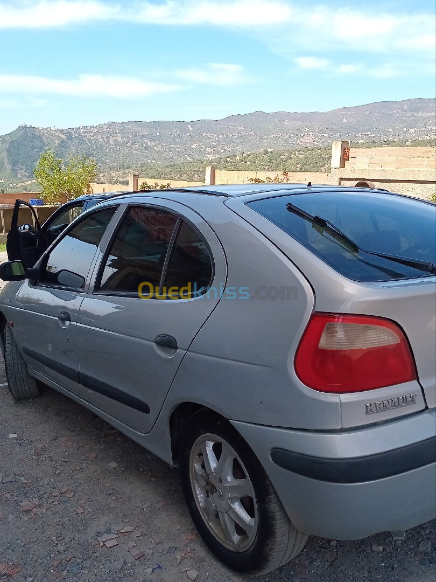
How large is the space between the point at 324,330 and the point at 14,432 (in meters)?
2.84

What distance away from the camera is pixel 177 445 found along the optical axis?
250 centimetres

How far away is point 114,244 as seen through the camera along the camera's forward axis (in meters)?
2.91

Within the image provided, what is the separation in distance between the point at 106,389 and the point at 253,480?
114 centimetres

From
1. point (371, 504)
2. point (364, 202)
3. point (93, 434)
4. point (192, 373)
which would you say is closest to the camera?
point (371, 504)

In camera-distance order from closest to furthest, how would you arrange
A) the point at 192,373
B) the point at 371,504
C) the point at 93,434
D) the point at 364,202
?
the point at 371,504 → the point at 192,373 → the point at 364,202 → the point at 93,434

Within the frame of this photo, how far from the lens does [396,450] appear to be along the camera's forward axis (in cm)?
175

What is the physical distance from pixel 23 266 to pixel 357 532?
2.86m

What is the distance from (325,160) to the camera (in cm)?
5153

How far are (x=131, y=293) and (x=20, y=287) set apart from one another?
155 cm

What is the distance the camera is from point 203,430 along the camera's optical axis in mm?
2232

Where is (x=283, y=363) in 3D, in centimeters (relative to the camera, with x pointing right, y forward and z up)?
(23, 183, -26)

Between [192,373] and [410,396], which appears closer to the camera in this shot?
[410,396]

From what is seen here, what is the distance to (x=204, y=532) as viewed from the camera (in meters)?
2.40

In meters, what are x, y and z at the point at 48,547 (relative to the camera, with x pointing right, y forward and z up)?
(-0.83, 2.49, -1.24)

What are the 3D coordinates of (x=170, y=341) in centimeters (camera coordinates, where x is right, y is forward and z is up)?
(-21, 229, -23)

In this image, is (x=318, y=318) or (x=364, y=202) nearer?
(x=318, y=318)

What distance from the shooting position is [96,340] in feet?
9.28

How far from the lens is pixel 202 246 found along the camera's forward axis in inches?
91.1

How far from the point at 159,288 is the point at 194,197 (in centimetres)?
49

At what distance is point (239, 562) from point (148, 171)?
66531 millimetres

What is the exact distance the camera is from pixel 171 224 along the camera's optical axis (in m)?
2.57

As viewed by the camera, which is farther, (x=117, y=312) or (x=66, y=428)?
(x=66, y=428)
